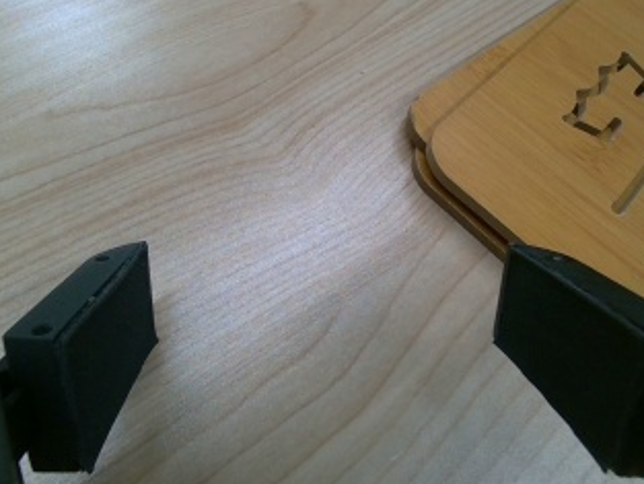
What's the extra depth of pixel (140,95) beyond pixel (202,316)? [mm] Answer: About 24 mm.
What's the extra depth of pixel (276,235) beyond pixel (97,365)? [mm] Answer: About 56 mm.
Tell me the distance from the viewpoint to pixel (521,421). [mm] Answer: 115 mm or so.
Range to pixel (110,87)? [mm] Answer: Close to 133 mm.
